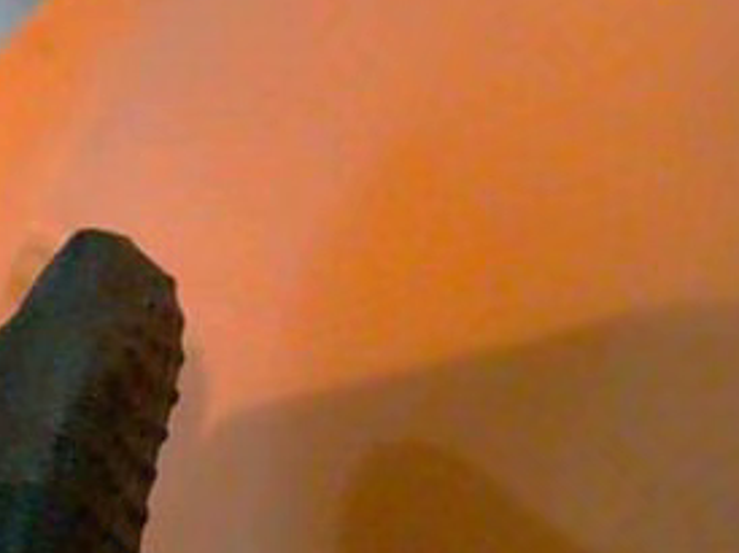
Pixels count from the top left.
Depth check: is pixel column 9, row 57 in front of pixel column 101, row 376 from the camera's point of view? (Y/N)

N

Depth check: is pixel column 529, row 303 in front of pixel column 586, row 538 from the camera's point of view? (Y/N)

N

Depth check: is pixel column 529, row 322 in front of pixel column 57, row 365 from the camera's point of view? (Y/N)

N

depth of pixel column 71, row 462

approx. 6.9 centimeters

